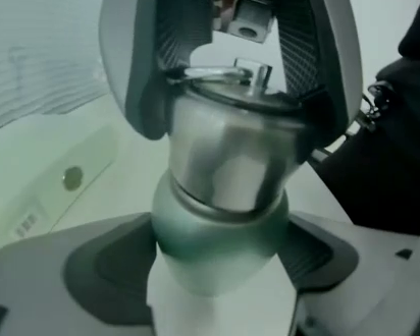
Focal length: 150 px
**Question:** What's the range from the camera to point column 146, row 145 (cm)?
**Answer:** roughly 25.1cm

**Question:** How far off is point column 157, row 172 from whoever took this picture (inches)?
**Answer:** roughly 7.9in

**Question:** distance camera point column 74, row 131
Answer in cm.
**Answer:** roughly 15.5cm

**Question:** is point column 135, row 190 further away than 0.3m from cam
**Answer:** no

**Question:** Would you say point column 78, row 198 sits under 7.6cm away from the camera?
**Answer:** no

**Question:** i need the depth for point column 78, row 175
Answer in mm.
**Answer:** roughly 144mm

